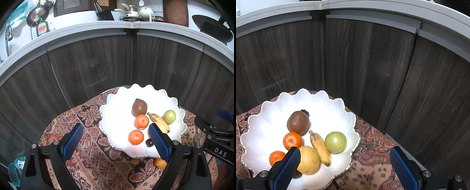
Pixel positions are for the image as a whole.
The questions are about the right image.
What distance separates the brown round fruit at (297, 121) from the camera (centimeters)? Roughly 27.7 cm from the viewpoint.
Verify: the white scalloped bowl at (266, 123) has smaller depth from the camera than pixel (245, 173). nope
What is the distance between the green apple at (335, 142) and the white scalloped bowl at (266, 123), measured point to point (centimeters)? Roughly 20.7 cm in a straight line.
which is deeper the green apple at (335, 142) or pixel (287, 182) The green apple at (335, 142) is farther.
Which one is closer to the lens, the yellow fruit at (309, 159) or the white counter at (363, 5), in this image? The yellow fruit, it seems.
